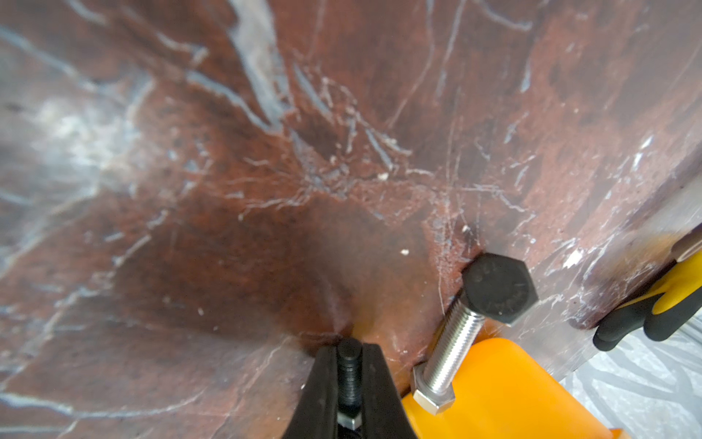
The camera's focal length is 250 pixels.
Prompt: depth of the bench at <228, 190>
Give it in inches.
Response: 2.0 in.

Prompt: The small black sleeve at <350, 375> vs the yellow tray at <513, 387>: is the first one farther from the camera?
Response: No

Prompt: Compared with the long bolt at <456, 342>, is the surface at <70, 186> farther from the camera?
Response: No

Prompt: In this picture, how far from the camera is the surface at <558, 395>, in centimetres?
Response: 12.7 cm from the camera.

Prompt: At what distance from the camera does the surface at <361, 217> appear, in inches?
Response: 2.7 in, roughly.

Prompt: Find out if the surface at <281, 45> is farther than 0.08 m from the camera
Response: No

